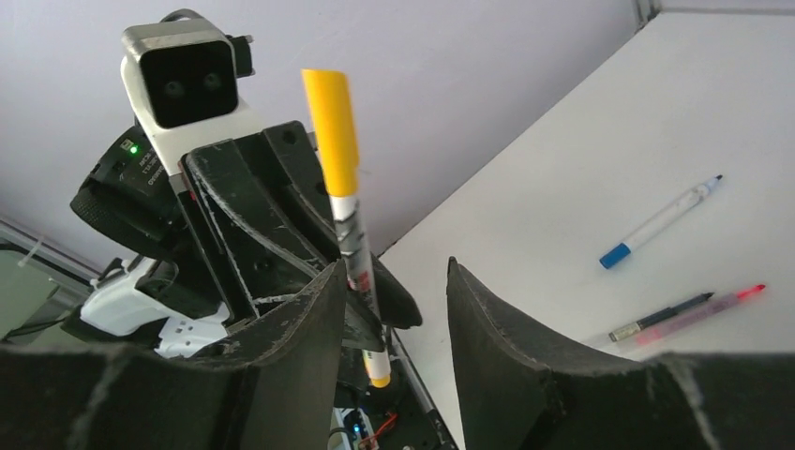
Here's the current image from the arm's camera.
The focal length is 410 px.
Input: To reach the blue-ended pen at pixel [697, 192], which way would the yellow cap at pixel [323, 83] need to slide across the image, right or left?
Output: right
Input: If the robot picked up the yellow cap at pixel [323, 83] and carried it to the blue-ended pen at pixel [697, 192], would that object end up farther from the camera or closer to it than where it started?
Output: farther
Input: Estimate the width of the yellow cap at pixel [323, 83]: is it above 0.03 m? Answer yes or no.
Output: no
